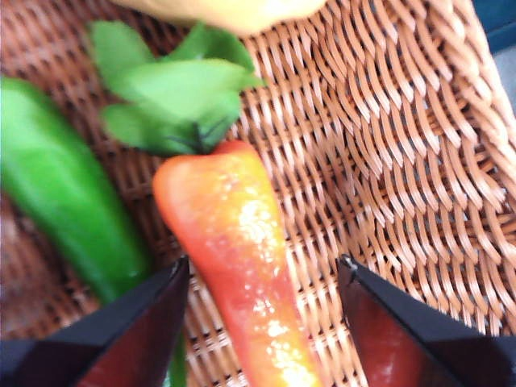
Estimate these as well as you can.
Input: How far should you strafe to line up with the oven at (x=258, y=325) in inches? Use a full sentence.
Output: I can't see the oven here.
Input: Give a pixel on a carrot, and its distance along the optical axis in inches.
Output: (x=237, y=249), 4.4 inches
